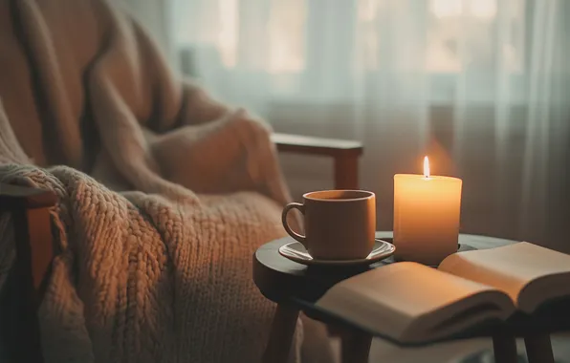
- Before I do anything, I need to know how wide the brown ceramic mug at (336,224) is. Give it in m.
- 0.11 meters.
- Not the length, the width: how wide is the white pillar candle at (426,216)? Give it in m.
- 0.08 meters.
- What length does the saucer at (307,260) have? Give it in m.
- 0.15 meters.
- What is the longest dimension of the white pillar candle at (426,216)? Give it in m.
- 0.14 meters.
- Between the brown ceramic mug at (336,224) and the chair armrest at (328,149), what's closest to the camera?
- The brown ceramic mug.
